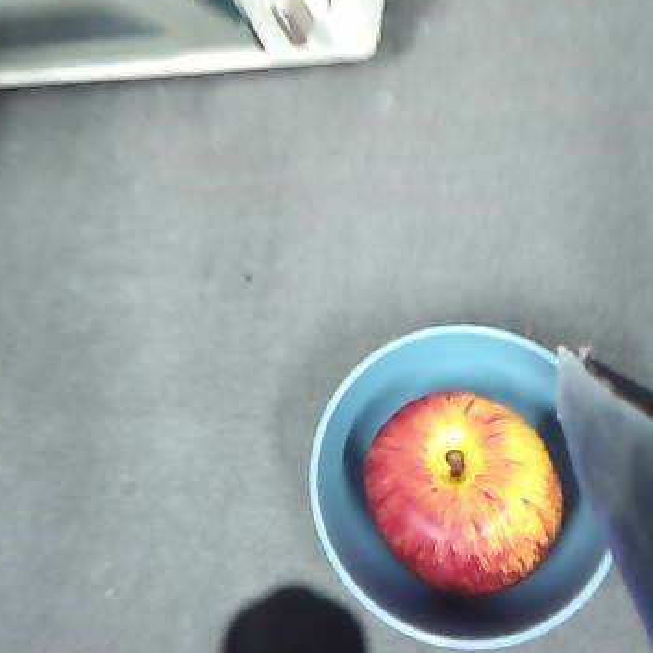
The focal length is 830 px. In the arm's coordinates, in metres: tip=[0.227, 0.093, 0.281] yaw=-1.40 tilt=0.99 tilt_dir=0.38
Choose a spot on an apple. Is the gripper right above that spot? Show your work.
Apple: pixel (463, 483)
Where the gripper would land: (453, 605)
Error right in the picture ≈ 0.011 m
Error up in the picture ≈ 0.037 m
Picture right, in the arm's axes = (cos(yaw), sin(yaw)) = (cos(-1.40), sin(-1.40)) = (0.170, -0.985)
Picture up, in the arm's axes = (-sin(yaw), cos(yaw)) = (0.985, 0.170)
Move = error right × picture right + error up × picture up = 0.011 × (0.170, -0.985) + 0.037 × (0.985, 0.170) = (0.038, -0.005) m
New position = tip + move = (0.227, 0.093) + (0.038, -0.005) = (0.265, 0.088) m
Distance to move = √(0.038² + (-0.005)²) = 0.038 m
Lined up (within 0.02 m)? 0.038 ≥ 0.02, so no
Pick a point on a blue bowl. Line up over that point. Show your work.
Blue bowl: pixel (496, 363)
Where the gripper would land: (453, 605)
Error right in the picture ≈ 0.029 m
Error up in the picture ≈ 0.091 m
Picture right, in the arm's axes = (cos(yaw), sin(yaw)) = (cos(-1.40), sin(-1.40)) = (0.170, -0.985)
Picture up, in the arm's axes = (-sin(yaw), cos(yaw)) = (0.985, 0.170)
Move = error right × picture right + error up × picture up = 0.029 × (0.170, -0.985) + 0.091 × (0.985, 0.170) = (0.095, -0.013) m
New position = tip + move = (0.227, 0.093) + (0.095, -0.013) = (0.322, 0.080) m
Distance to move = √(0.095² + (-0.013)²) = 0.096 m
Lined up already (within 0.02 m)? 0.096 ≥ 0.02, so no
